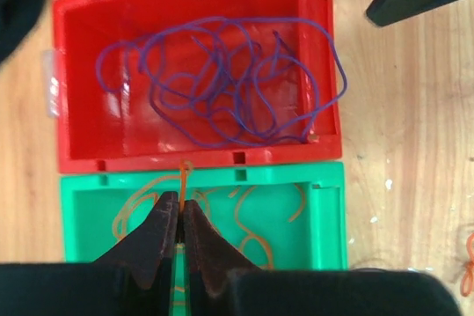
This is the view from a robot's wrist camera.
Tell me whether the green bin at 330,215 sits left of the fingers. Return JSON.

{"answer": false}

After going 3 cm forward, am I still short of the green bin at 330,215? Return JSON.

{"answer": true}

